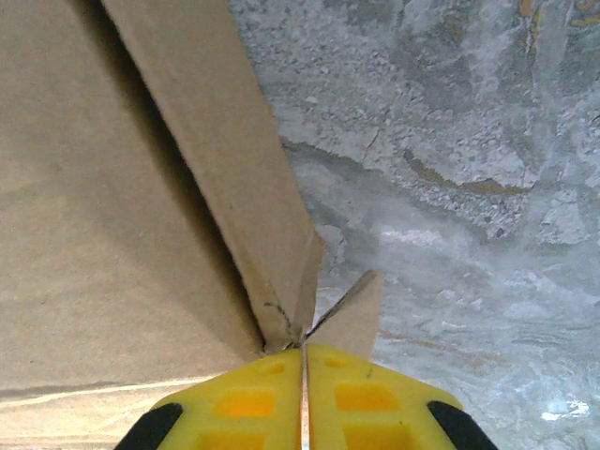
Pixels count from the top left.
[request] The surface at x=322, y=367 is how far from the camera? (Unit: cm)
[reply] It's roughly 7.8 cm from the lens.
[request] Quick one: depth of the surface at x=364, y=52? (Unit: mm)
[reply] Estimated at 100 mm.
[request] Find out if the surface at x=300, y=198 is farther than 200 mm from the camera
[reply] Nope
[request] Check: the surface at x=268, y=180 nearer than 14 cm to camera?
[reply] Yep
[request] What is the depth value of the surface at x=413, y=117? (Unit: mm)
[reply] Somewhere near 107 mm.
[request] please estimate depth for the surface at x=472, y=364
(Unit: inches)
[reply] Roughly 6.0 in.
